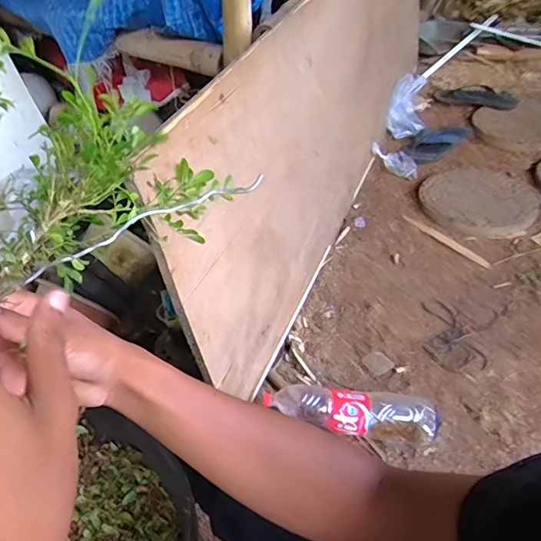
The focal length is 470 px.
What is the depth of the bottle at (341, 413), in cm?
89.9
